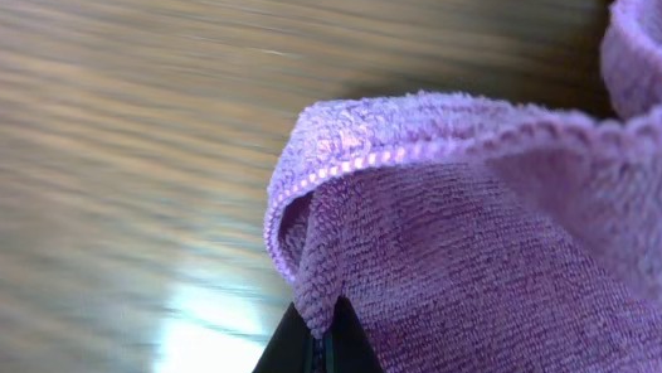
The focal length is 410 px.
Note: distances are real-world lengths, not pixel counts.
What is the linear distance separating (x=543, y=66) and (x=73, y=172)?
0.155 metres

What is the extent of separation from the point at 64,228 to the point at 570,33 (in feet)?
0.572

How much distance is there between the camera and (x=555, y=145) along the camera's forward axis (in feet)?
0.328

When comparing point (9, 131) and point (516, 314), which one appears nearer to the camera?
point (516, 314)

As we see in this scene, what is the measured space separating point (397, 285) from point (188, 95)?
89mm

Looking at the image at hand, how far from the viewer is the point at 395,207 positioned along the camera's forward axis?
0.347 feet

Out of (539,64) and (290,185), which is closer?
(290,185)

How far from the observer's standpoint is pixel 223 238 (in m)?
0.128

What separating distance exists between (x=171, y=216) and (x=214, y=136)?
0.029 m

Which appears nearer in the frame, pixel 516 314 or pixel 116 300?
pixel 516 314

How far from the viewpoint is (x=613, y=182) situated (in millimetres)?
102

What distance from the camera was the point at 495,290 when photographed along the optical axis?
0.106m

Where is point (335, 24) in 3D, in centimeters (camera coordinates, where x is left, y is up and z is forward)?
(-0.1, 5.3, 13.3)

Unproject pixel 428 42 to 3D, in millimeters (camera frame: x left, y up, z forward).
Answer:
(-31, 46, 131)

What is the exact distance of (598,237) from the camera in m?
0.106

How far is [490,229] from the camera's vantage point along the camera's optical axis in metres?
0.107

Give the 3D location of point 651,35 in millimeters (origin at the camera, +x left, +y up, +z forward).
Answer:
(-84, 40, 109)

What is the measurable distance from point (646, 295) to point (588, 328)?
18 millimetres

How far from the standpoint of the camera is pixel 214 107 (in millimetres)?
132

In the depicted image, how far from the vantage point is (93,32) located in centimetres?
13.6

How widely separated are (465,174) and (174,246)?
0.090 metres
